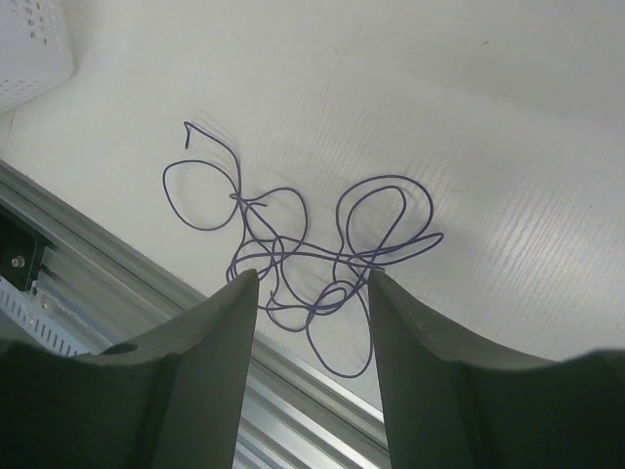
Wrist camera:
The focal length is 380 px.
The surface at (186, 72) vs the surface at (601, 179): is the first one nearer the camera?
Answer:
no
Estimate how far from the lens the surface at (507, 257) is. Use centimeters. Digits only.
Answer:
24.4
What distance separates the surface at (187, 132) from the camera? Use centimeters. Digits only.
Answer:
32.9
depth of the surface at (369, 50)
Use centimeters. Digits only.
Answer:
26.6
What depth does the camera see the surface at (82, 197) at? Use centimeters. Digits only.
Answer:
38.6
If I'm looking through this camera, how far away is the surface at (353, 230)? Use centimeters. Digits only.
Answer:
28.2
